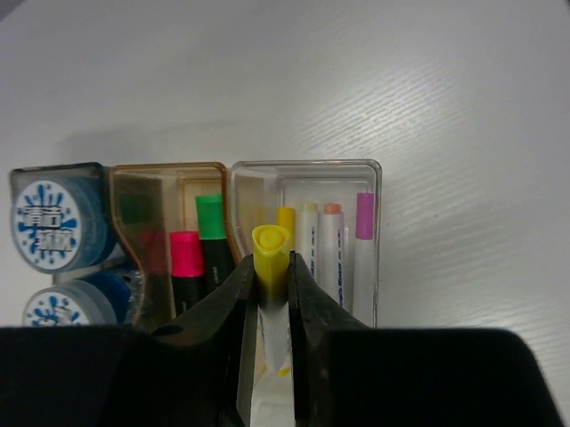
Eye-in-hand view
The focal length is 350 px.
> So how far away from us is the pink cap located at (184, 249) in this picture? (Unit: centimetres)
25.9
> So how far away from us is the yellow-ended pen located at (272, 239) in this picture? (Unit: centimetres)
11.8
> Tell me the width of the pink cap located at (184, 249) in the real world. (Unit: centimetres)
2.3
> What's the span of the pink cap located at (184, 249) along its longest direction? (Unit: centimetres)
3.4
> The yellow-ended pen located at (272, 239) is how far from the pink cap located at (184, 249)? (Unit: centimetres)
15.9
